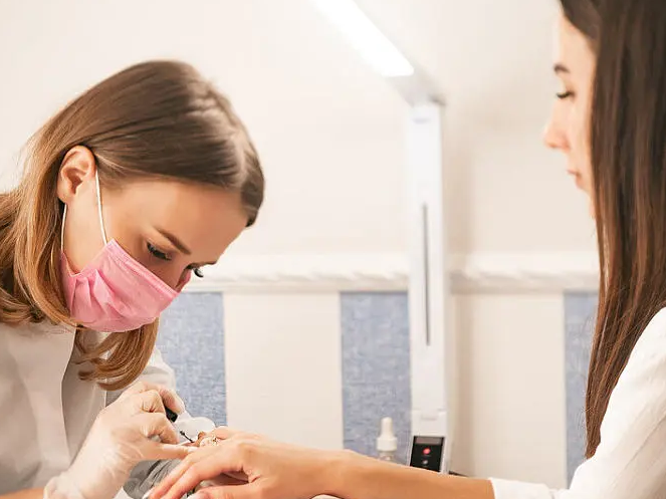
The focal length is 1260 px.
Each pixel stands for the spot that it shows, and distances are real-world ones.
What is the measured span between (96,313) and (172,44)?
1.19 m

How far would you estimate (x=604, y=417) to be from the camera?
1088 mm

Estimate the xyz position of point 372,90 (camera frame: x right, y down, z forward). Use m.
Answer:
(0.07, -0.30, 2.39)

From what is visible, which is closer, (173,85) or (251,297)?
(173,85)

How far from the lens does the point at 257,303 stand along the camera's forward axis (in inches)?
98.1

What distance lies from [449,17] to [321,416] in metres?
0.79

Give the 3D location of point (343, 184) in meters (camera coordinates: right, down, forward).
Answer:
(0.02, -0.12, 2.41)

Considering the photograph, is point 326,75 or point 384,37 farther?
point 326,75

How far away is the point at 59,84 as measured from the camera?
2671mm

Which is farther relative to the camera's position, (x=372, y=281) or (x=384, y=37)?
(x=372, y=281)

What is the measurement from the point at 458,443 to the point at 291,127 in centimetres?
68

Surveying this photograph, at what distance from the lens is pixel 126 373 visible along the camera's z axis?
5.39 ft

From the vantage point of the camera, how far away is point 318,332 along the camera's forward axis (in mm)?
2445

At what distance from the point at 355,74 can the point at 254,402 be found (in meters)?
0.67

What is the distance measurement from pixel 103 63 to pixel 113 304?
4.17ft

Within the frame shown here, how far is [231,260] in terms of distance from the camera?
250cm

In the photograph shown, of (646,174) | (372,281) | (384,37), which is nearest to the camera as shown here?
(646,174)

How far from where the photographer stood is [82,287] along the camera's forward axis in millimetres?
1452

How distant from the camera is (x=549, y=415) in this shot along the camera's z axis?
7.53ft

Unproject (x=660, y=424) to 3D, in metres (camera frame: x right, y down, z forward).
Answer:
(0.26, 0.14, 1.01)

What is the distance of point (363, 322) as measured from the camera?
2410mm

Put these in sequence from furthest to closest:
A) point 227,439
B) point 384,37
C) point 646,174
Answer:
point 384,37, point 227,439, point 646,174

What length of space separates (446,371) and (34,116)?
1077 mm
